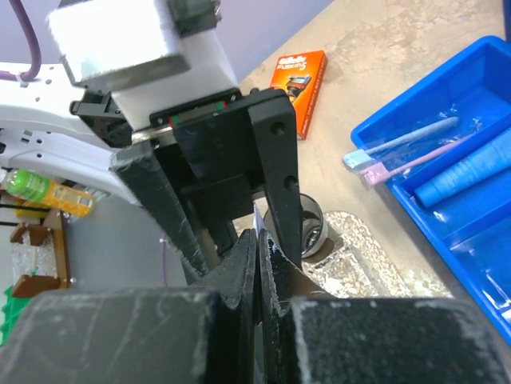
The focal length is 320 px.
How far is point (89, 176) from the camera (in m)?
0.43
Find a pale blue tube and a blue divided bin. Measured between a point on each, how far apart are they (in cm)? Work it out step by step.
Pale blue tube: pixel (490, 159), depth ≈ 37.2 cm
Blue divided bin: pixel (467, 227), depth ≈ 33.6 cm
Difference in the image plane ≈ 9.3 cm
Depth difference = 37.2 - 33.6 = 3.6 cm
Total distance = √(difference in the image plane² + depth difference²) = √(9.3² + 3.6²) = 10.0 cm
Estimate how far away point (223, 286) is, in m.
0.08
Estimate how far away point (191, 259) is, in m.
0.18
